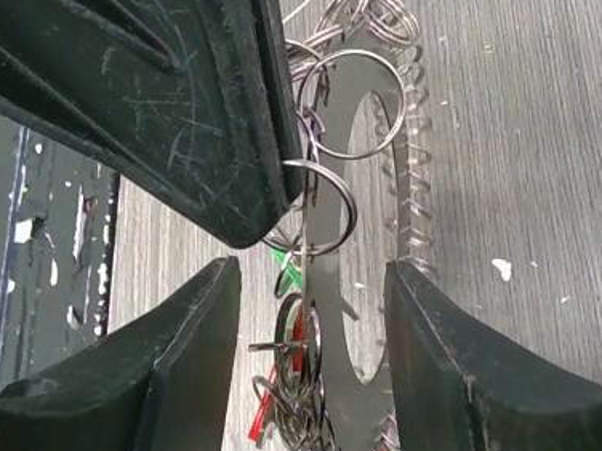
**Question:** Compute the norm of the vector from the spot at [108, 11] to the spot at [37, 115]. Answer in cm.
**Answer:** 2.2 centimeters.

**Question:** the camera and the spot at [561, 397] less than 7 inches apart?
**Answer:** Yes.

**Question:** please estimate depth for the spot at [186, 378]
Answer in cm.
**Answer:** 9.3 centimeters.

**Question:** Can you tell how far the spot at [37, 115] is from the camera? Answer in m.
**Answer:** 0.103 meters.

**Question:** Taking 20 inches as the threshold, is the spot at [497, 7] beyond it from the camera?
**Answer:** No.

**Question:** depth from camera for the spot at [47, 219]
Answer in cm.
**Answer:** 34.5 centimeters.

